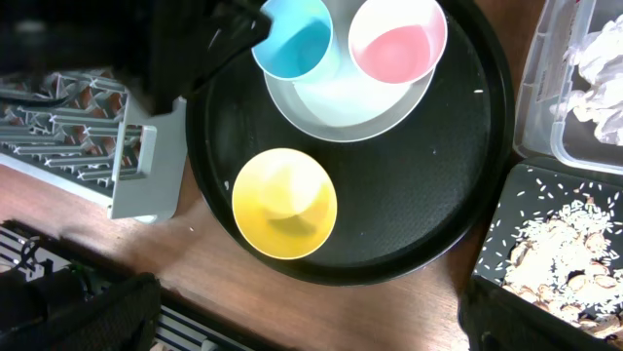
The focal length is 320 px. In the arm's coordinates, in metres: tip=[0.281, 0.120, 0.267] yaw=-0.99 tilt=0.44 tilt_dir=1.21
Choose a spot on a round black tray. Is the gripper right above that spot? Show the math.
Round black tray: at (416, 175)
Going straight down, the gripper lands at: (375, 187)
Gap right in the image ≈ 0.043 m
Gap up in the image ≈ 0.015 m
Image right, in the arm's axes = (cos(yaw), sin(yaw)) = (cos(-0.99), sin(-0.99)) = (0.549, -0.836)
Image up, in the arm's axes = (-sin(yaw), cos(yaw)) = (0.836, 0.549)
Move = gap right * image right + gap up * image up = 0.043 * (0.549, -0.836) + 0.015 * (0.836, 0.549) = (0.036, -0.028) m
Target = tip + move = (0.281, 0.120) + (0.036, -0.028) = (0.317, 0.092) m
Distance to move = sqrt(0.036^2 + (-0.028)^2) = 0.046 m
Lined up (within 0.02 m)? 0.046 >= 0.02, so no
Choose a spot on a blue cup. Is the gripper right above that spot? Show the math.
Blue cup: at (297, 55)
Going straight down, the gripper lands at: (375, 187)
Gap right in the image ≈ -0.086 m
Gap up in the image ≈ 0.147 m
Image right, in the arm's axes = (cos(yaw), sin(yaw)) = (cos(-0.99), sin(-0.99)) = (0.549, -0.836)
Image up, in the arm's axes = (-sin(yaw), cos(yaw)) = (0.836, 0.549)
Move = gap right * image right + gap up * image up = -0.086 * (0.549, -0.836) + 0.147 * (0.836, 0.549) = (0.076, 0.153) m
Target = tip + move = (0.281, 0.120) + (0.076, 0.153) = (0.357, 0.273) m
Distance to move = sqrt(0.076^2 + 0.153^2) = 0.171 m
Lined up (within 0.02 m)? 0.171 >= 0.02, so no
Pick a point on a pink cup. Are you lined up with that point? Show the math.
Pink cup: at (399, 27)
Going straight down, the gripper lands at: (375, 187)
Gap right in the image ≈ 0.022 m
Gap up in the image ≈ 0.171 m
Image right, in the arm's axes = (cos(yaw), sin(yaw)) = (cos(-0.99), sin(-0.99)) = (0.549, -0.836)
Image up, in the arm's axes = (-sin(yaw), cos(yaw)) = (0.836, 0.549)
Move = gap right * image right + gap up * image up = 0.022 * (0.549, -0.836) + 0.171 * (0.836, 0.549) = (0.155, 0.075) m
Target = tip + move = (0.281, 0.120) + (0.155, 0.075) = (0.436, 0.195) m
Distance to move = sqrt(0.155^2 + 0.075^2) = 0.172 m
Lined up (within 0.02 m)? 0.172 >= 0.02, so no
